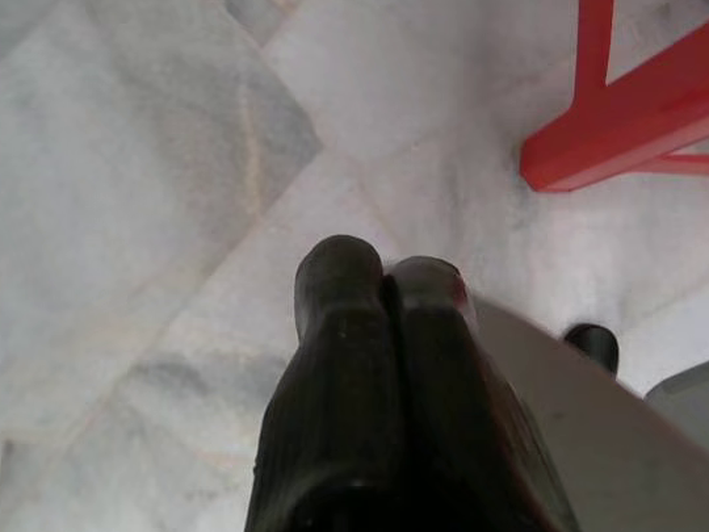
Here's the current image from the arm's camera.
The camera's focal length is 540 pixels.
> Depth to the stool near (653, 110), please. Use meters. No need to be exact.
Approx. 0.41 m
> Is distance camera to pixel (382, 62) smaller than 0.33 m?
Nope
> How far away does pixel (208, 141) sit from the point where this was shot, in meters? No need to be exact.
Approx. 0.59 m
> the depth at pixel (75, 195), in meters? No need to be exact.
Approx. 0.57 m
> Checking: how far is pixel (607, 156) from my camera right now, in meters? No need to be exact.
Approx. 0.48 m
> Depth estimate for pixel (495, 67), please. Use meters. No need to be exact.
Approx. 0.61 m
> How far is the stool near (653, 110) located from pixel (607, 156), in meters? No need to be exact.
Approx. 0.08 m
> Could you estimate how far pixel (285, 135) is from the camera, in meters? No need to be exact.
Approx. 0.59 m
